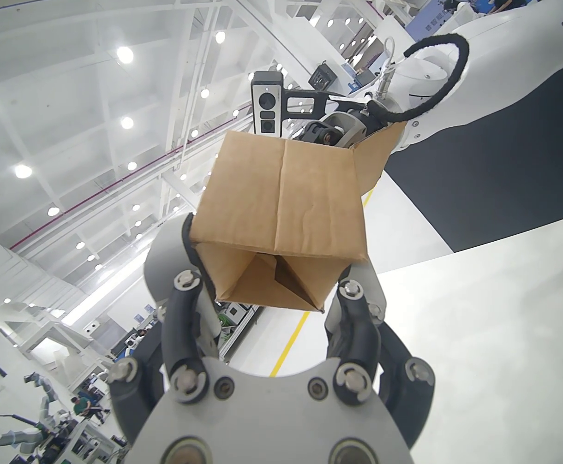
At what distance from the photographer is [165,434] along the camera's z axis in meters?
0.050

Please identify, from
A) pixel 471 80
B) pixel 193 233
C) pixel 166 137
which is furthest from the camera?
pixel 166 137

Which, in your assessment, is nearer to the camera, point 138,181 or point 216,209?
point 216,209

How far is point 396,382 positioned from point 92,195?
20.393 feet

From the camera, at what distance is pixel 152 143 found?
4965 mm

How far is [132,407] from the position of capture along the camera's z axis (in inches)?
2.39

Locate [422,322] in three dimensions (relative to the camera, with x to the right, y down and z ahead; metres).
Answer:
(0.268, 0.173, 0.416)

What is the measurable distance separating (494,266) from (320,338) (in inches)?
65.12

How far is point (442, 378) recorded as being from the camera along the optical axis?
321 mm

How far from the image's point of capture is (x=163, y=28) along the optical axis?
3477mm

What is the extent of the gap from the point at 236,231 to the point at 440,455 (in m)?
0.388

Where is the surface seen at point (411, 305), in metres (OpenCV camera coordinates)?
(0.273, 0.155, 0.462)

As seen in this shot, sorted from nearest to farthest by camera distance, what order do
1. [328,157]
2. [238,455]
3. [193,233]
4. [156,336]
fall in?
1. [238,455]
2. [156,336]
3. [193,233]
4. [328,157]

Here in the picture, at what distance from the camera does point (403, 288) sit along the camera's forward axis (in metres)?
0.516

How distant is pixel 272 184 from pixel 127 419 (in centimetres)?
11.3

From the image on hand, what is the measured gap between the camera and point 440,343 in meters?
0.360

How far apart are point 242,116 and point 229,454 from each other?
24.363 feet

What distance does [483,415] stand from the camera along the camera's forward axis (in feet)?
0.807

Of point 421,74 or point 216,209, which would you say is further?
point 421,74

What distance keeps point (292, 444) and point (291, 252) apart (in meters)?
0.069

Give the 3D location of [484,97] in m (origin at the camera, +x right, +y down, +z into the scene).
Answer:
(0.242, -0.160, 0.249)

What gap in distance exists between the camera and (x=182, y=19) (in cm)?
330.1

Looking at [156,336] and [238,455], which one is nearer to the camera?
[238,455]
